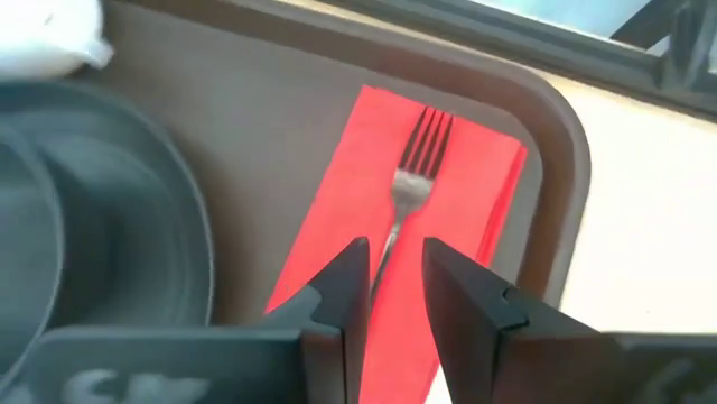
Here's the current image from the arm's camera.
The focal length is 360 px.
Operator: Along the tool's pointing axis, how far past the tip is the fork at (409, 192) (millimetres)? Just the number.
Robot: 130
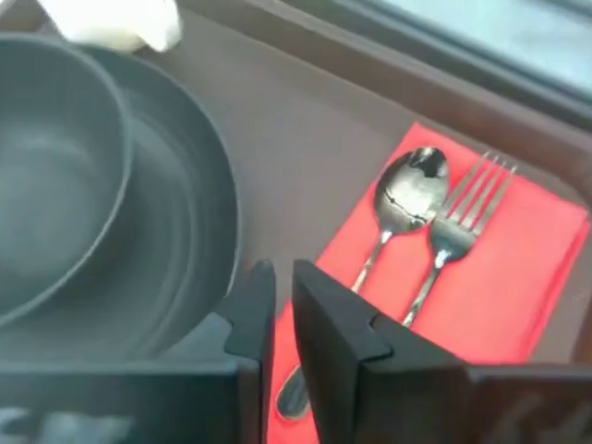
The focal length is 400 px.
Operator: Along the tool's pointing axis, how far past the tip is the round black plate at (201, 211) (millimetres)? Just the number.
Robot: 129
